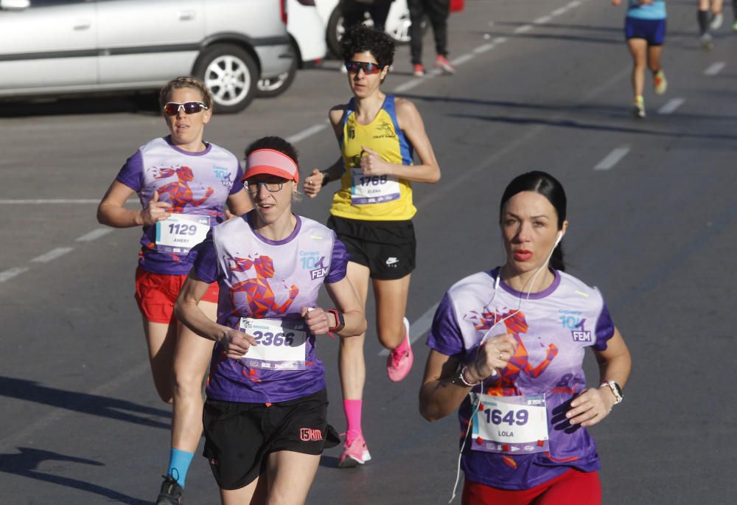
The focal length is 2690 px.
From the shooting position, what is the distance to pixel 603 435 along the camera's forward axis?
14.7 m

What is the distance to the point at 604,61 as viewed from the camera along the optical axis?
149 ft

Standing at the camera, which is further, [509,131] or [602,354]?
[509,131]

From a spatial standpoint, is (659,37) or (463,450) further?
(659,37)

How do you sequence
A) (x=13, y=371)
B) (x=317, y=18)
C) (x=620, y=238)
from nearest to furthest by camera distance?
(x=13, y=371)
(x=620, y=238)
(x=317, y=18)

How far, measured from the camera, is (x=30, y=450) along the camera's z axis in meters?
14.4

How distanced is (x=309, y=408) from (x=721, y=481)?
11.7 ft

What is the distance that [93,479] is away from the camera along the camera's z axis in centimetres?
1361

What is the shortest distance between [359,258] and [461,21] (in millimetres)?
42648

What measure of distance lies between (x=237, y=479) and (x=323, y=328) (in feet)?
2.38

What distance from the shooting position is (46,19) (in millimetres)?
32219

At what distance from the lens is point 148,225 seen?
12.9 metres

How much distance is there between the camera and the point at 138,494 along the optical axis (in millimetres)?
13227

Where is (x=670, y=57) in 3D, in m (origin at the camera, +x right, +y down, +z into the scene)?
(5.23, -3.37, 46.66)

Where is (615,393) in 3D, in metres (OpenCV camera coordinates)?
(0.80, 0.46, 8.71)

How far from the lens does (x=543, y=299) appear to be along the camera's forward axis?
8641 millimetres

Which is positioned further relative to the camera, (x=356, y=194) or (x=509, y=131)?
(x=509, y=131)

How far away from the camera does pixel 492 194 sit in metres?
26.9

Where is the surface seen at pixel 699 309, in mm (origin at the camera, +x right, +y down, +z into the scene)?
(2377, 408, 19375)

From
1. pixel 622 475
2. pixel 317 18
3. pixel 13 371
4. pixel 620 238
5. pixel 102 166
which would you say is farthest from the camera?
pixel 317 18

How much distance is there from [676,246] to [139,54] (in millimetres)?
11924

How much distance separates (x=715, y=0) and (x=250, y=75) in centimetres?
1698

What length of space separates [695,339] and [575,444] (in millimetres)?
9334
